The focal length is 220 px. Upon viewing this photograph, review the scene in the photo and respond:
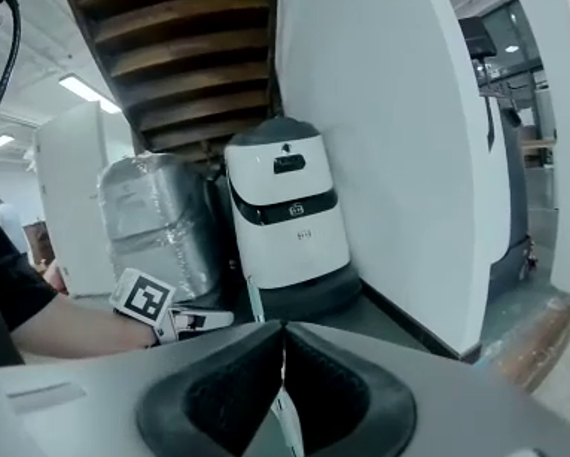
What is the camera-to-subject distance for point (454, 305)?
2.081 ft

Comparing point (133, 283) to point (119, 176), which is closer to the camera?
point (133, 283)

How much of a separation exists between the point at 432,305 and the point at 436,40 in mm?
873

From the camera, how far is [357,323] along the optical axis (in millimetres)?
1064

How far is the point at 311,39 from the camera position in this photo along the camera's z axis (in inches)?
40.92

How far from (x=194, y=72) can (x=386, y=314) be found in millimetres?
2052

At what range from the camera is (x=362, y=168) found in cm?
99.6

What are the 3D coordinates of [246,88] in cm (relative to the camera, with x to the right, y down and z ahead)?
(-32.9, -117.0, 166.9)

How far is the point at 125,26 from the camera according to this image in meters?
0.88

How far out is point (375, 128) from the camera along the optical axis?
812mm

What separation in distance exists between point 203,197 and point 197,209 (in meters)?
0.17

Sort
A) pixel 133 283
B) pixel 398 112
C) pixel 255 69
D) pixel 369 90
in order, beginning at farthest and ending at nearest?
pixel 255 69 → pixel 369 90 → pixel 398 112 → pixel 133 283

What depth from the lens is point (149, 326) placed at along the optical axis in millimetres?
291

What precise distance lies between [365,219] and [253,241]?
573 millimetres

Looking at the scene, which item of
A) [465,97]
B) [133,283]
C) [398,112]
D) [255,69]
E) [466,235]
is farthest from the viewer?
[255,69]

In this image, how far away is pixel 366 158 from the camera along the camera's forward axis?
93.3 centimetres

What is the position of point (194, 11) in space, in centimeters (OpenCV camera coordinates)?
(-55.6, -129.6, 95.0)

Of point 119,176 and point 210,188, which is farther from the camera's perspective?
point 210,188

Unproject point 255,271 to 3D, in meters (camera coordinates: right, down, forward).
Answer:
(-0.157, 0.229, 1.175)

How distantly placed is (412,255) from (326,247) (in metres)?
0.44

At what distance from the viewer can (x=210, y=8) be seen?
964 mm

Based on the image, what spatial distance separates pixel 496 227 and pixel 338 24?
1.17m

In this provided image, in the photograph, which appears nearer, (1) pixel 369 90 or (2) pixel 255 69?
(1) pixel 369 90
